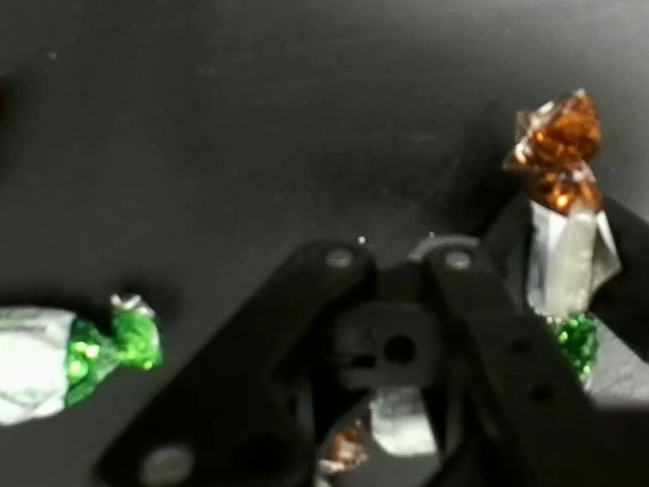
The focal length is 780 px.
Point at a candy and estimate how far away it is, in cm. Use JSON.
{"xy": [23, 358], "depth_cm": 15.2}
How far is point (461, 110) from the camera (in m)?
0.166
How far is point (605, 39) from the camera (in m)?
0.166
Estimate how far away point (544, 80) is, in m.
0.167
